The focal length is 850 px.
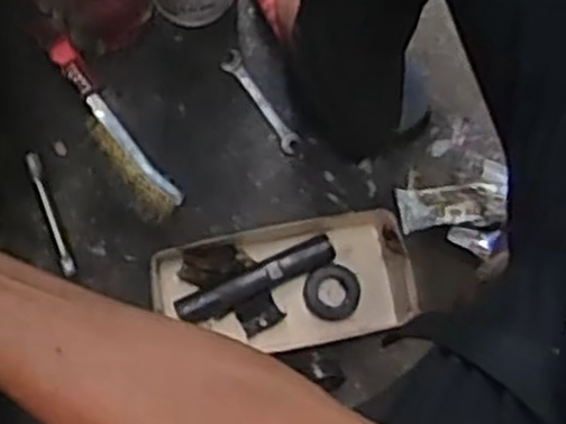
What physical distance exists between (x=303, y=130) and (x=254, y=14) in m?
0.130

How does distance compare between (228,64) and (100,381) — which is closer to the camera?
(100,381)

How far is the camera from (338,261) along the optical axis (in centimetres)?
82.0

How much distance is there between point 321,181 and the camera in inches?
33.02

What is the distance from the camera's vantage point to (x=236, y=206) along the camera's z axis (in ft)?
2.710

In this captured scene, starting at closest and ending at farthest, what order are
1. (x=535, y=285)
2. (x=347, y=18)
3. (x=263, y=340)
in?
(x=535, y=285), (x=347, y=18), (x=263, y=340)

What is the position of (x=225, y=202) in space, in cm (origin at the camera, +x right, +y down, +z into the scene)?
(-5.7, -0.9, 82.5)

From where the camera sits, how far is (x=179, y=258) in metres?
0.794

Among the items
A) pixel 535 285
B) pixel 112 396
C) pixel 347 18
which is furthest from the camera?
pixel 347 18

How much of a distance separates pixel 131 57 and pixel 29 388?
0.528 meters

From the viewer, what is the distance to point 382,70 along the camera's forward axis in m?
0.737

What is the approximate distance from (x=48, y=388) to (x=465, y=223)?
0.551 m

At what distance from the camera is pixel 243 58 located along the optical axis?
844mm

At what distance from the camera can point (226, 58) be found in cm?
84.0

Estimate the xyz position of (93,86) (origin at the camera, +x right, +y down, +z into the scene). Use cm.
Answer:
(-18.5, -12.2, 81.0)

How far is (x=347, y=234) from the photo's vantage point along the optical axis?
0.827 meters

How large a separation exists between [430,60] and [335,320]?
0.906 feet

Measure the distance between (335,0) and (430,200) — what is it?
0.241 meters

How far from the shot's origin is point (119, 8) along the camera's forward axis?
811mm

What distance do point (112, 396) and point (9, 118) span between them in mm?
506

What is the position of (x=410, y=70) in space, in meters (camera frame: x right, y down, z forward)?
(0.126, -0.143, 0.877)

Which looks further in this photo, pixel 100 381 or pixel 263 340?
pixel 263 340

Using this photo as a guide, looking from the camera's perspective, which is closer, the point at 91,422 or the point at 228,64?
the point at 91,422
